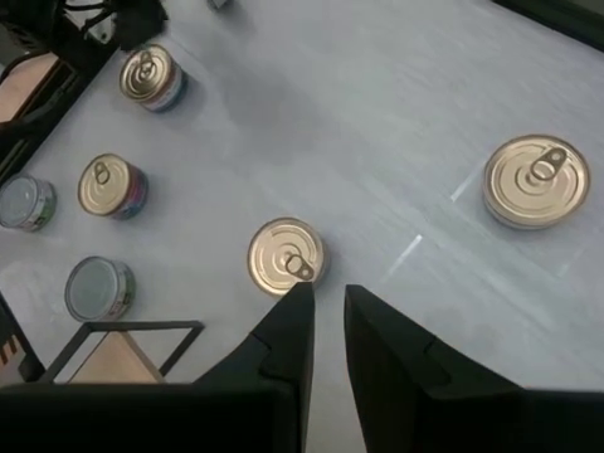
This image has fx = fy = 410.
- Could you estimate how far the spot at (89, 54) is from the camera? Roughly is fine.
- About 63 centimeters.
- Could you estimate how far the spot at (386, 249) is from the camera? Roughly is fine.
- About 44 centimeters.
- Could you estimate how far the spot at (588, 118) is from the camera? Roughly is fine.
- About 41 centimeters.
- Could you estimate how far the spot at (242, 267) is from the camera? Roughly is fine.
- About 49 centimeters.
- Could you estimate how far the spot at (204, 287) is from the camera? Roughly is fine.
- About 50 centimeters.
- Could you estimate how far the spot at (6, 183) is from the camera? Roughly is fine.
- About 62 centimeters.
